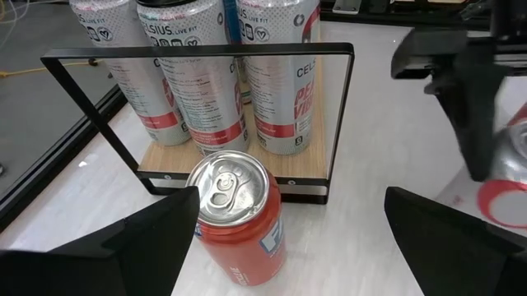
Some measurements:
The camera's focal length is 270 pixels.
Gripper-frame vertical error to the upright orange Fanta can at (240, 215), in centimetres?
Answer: down 3.1
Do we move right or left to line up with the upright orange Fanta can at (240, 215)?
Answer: left
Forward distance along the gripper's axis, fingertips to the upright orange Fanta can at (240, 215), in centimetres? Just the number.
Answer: 3.3
